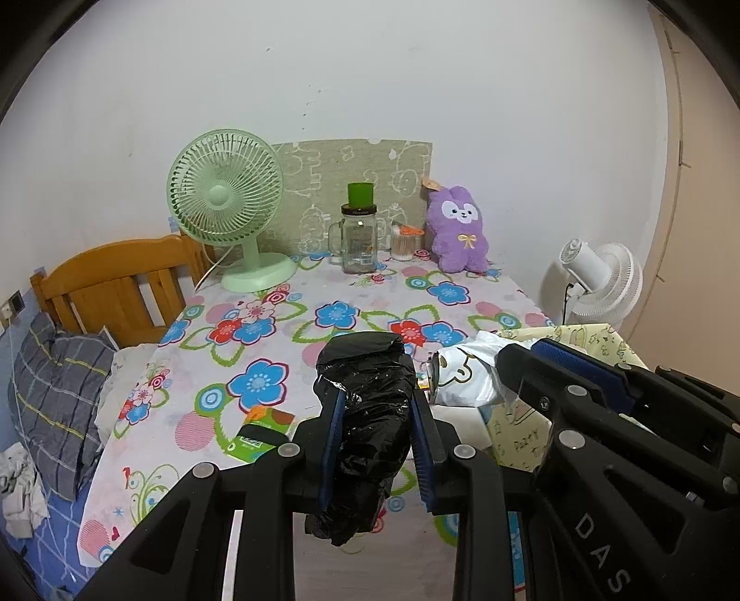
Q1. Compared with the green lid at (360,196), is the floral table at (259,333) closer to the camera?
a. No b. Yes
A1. b

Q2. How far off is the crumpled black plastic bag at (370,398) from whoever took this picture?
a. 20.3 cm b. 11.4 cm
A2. b

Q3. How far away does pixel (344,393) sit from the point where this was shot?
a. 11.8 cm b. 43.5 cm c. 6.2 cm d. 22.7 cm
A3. a

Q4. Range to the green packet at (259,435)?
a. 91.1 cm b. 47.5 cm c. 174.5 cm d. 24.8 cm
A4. d

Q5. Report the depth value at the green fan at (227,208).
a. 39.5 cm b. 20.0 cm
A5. a

